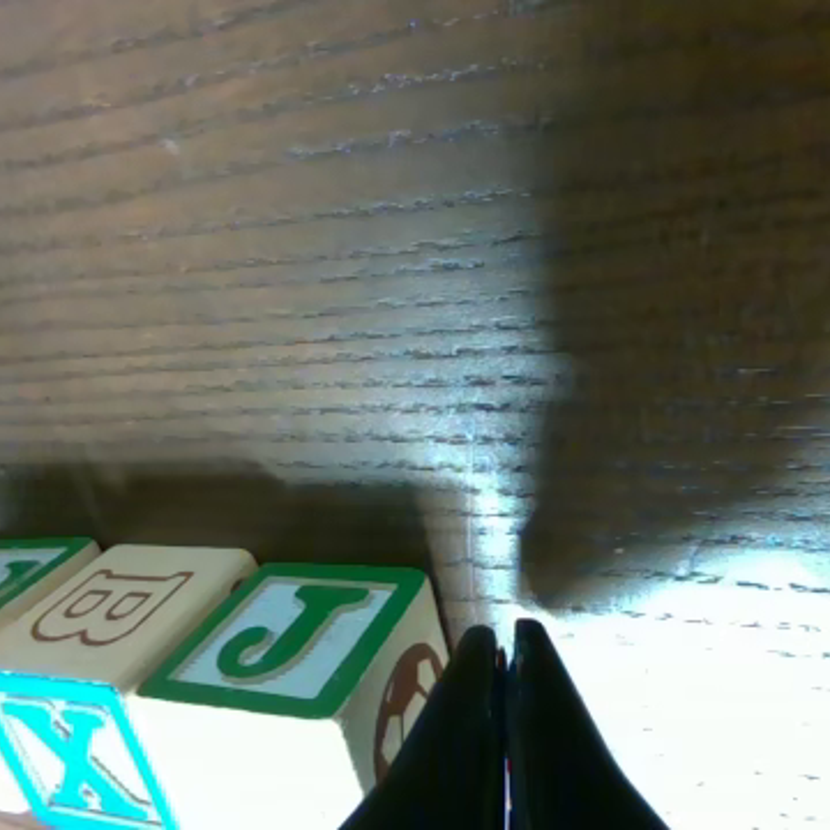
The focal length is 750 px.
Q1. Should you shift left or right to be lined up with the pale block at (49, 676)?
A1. left

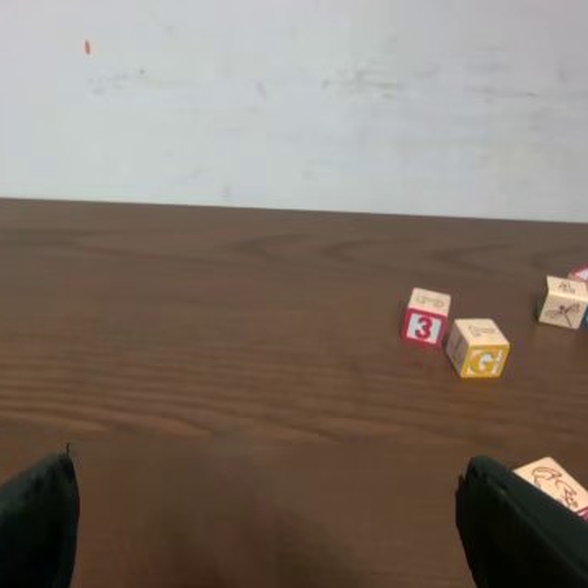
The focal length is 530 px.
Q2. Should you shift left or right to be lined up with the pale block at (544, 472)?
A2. right

